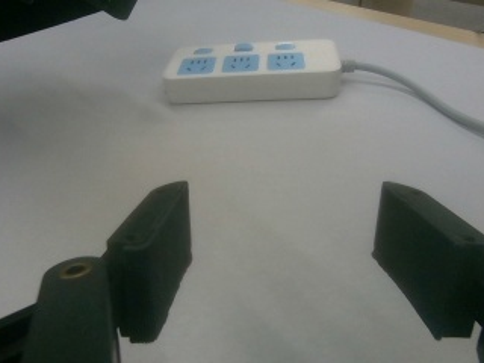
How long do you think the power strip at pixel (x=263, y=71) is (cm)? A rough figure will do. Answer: 16 centimetres.
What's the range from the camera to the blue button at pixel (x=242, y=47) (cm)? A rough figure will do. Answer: 32 centimetres.
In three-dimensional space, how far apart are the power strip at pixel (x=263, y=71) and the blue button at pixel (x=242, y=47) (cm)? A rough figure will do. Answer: 5 centimetres.
